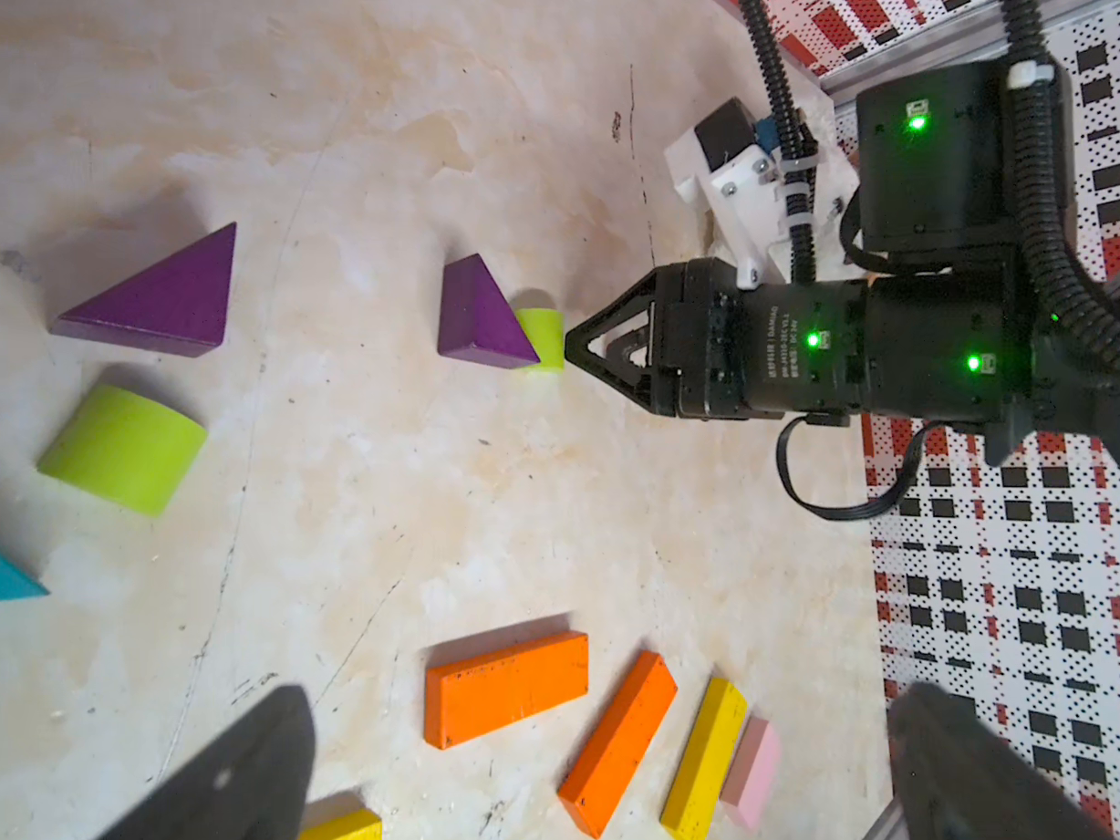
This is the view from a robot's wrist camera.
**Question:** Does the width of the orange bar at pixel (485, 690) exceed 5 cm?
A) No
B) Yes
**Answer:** A)

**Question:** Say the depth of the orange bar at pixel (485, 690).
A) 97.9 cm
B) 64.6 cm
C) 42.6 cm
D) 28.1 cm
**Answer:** D)

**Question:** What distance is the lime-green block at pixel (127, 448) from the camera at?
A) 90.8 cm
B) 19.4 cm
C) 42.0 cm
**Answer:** B)

